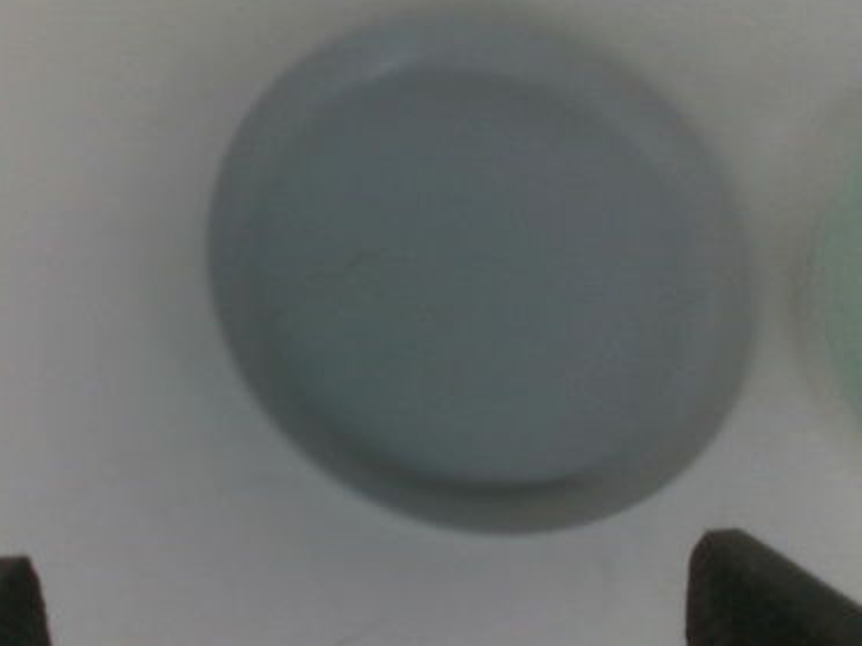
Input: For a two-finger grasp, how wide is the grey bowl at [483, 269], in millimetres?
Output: Looks like 183 mm.
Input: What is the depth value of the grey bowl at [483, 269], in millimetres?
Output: That's 350 mm.
